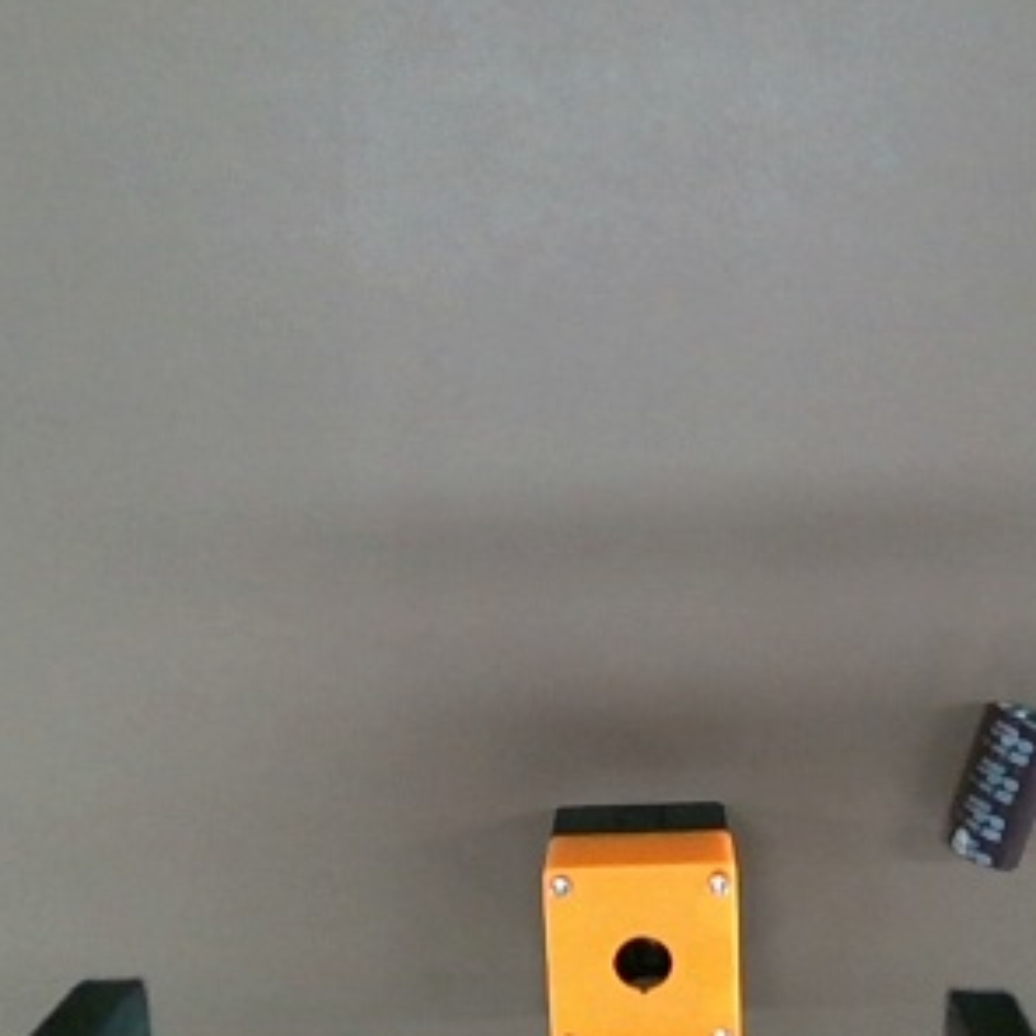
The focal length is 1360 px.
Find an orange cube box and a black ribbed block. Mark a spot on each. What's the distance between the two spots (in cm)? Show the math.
Orange cube box: at (642, 936), depth: about 50.4 cm
Black ribbed block: at (1006, 782), depth: about 53.4 cm
Gap in the image plane: about 15.3 cm
Depth gap = 53.4 - 50.4 = 3.0 cm
Distance = sqrt(gap in the image plane^2 + depth gap^2) = sqrt(15.3^2 + 3.0^2) = 15.6 cm
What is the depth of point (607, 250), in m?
0.519
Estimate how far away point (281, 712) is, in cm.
55.1
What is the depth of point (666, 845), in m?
0.518
